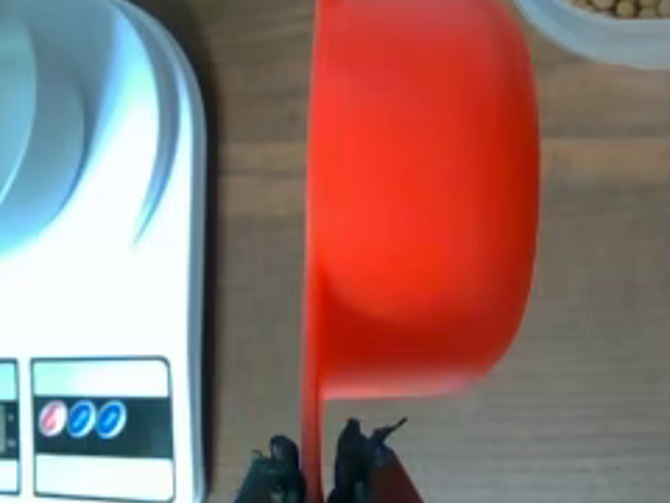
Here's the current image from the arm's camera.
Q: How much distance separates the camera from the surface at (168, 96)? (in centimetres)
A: 35
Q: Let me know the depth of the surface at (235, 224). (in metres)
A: 0.37
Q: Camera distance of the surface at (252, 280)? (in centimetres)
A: 36
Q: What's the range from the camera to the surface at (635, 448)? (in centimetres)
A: 30
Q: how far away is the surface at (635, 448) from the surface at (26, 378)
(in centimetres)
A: 23
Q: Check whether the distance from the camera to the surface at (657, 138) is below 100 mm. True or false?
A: False.
